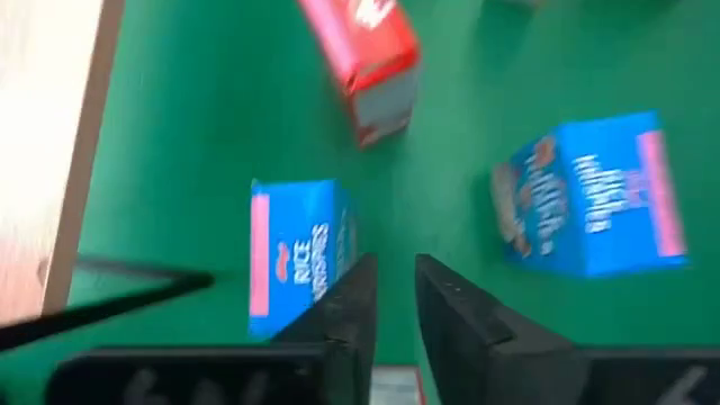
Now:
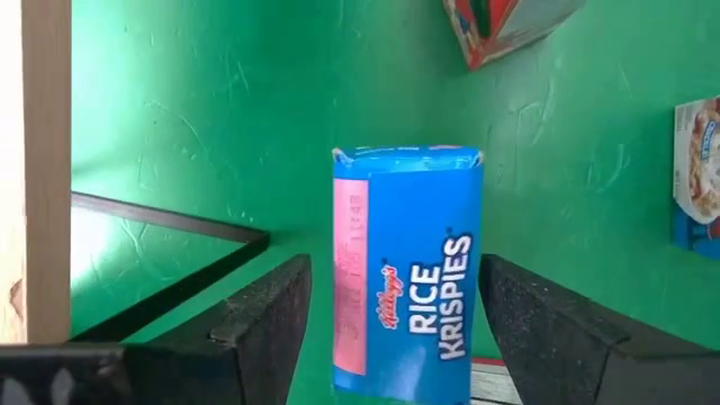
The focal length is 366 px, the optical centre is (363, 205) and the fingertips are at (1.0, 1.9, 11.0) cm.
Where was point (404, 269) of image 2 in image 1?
[290, 243]
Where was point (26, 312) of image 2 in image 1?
[46, 282]
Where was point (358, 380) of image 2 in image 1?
[263, 323]
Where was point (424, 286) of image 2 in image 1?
[302, 252]
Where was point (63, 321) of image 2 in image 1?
[63, 296]
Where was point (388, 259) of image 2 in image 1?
[281, 238]
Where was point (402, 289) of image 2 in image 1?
[289, 255]
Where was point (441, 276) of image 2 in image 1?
[312, 245]
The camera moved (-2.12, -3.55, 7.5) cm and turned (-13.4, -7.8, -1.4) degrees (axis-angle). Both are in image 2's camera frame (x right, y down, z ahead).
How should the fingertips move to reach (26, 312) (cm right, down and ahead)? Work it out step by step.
Match in image 1: (46, 282)
Lens distortion: small
Corrected for the turn = (46, 282) rotated by (13.4, 7.8, 1.4) degrees = (128, 186)
Shift in y = 186 - 312 = -126 px
Pixels from centre = 186 - 205 = -19 px
Depth = (focal length * move down - pixels from centre * move ahead) / shift = (366 * (-3.55) - (-19) * 7.5) / (-126) = (-1299.3 - (-142.5)) / (-126) = -1156.8 / (-126) = 9.2 cm
Right of the camera = (x - centre x) * depth / focal length = (26 - 363) * 9.2 / 366 = -8.5 cm
Down from the camera = (y - centre y) * depth / focal length = (312 - 205) * 9.2 / 366 = 2.7 cm
From the fingertips = (right, down, depth) - fingertips = (-8.5, 2.7, 9.2) - (1.0, 1.9, 11.0) = (-9.5, 0.8, -1.8) cm
Would the fingertips close on that exact spot? no
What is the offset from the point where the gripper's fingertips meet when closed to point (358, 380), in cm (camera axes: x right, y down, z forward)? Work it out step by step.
Match in image 1: (263, 323)
Lens distortion: small
Corrected for the turn = (263, 323) rotated by (13.4, 7.8, 1.4) degrees = (317, 230)
Shift in y = 230 - 380 = -150 px
Pixels from centre = 230 - 205 = 25 px
Depth = (focal length * move down - pixels from centre * move ahead) / shift = (366 * (-3.55) - 25 * 7.5) / (-150) = (-1299.3 - 187.5) / (-150) = -1486.8 / (-150) = 9.9 cm
Right of the camera = (x - centre x) * depth / focal length = (358 - 363) * 9.9 / 366 = -0.1 cm
Down from the camera = (y - centre y) * depth / focal length = (380 - 205) * 9.9 / 366 = 4.7 cm
From the fingertips = (right, down, depth) - fingertips = (-0.1, 4.7, 9.9) - (1.0, 1.9, 11.0) = (-1.1, 2.8, -1.1) cm
Would the fingertips close on that exact spot? no
